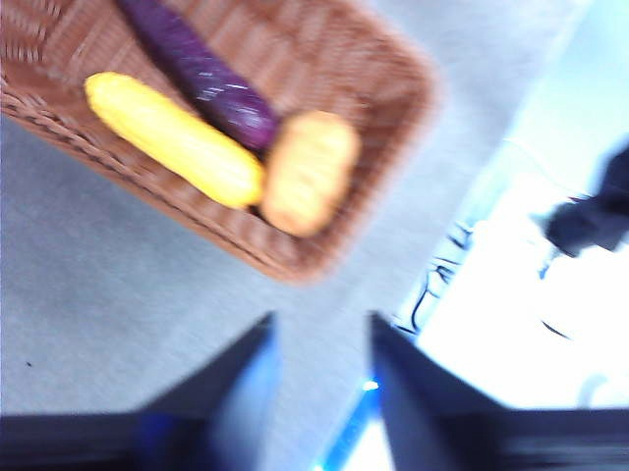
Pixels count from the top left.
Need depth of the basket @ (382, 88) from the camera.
0.396m
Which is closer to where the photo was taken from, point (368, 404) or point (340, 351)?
point (368, 404)
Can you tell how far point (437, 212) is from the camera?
0.492m
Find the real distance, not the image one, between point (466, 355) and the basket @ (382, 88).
0.279m
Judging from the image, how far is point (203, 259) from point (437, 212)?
0.254m
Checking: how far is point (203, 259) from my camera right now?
0.420m
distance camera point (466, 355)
0.461m
